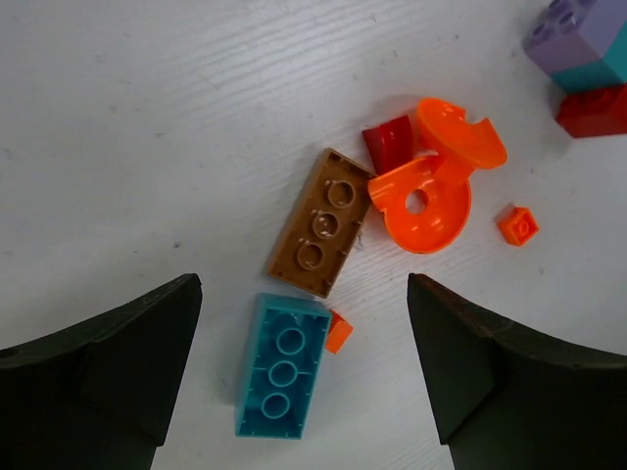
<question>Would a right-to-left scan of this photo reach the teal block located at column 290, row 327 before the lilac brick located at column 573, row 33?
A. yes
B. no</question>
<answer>B.</answer>
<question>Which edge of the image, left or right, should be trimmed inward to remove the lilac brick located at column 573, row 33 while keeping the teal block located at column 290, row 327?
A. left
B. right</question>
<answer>B.</answer>
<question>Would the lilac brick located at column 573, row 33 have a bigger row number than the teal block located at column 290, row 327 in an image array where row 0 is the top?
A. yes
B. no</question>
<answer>B.</answer>
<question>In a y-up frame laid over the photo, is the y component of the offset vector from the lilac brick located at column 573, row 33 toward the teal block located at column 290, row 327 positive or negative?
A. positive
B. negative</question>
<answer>B.</answer>
